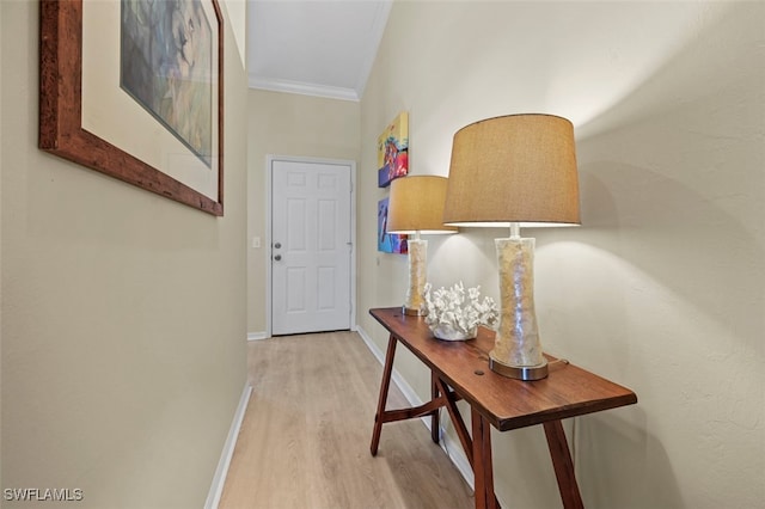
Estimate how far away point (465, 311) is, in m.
1.119
